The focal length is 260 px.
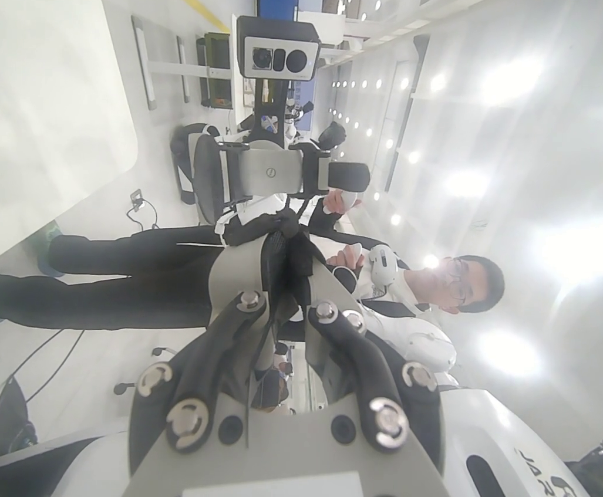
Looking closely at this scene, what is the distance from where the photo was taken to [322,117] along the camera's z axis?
651.6 cm

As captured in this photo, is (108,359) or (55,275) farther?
(108,359)

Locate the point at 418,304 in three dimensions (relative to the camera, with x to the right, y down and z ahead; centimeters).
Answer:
(34.2, 16.5, 78.5)

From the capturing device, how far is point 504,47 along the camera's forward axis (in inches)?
160.03

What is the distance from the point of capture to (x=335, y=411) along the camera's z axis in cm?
6.5

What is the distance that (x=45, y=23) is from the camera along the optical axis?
29.0 centimetres

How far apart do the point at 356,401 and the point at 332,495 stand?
2.2 centimetres

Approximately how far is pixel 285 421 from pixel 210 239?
3.185 ft

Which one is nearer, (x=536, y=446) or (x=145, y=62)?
(x=536, y=446)

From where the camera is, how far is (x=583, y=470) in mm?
410

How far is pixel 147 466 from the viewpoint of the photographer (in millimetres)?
55

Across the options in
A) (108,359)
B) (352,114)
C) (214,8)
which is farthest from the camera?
(352,114)

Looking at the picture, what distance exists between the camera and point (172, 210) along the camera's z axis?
2188 mm

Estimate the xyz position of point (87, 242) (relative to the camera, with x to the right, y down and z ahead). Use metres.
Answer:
(-0.870, -0.025, 1.033)

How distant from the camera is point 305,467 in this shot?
0.052m

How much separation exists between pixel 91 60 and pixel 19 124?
16.7cm

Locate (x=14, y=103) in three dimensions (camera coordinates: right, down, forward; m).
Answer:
(-0.304, -0.154, 0.264)

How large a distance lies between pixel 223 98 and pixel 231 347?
116.36 inches

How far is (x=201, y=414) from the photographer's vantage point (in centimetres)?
6.1

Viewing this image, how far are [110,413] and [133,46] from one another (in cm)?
217.9

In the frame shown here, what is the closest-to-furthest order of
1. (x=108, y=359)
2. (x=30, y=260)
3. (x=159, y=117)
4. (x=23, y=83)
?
(x=23, y=83) < (x=30, y=260) < (x=108, y=359) < (x=159, y=117)

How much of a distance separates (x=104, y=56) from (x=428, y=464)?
0.582m

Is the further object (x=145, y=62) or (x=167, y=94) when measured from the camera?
(x=167, y=94)
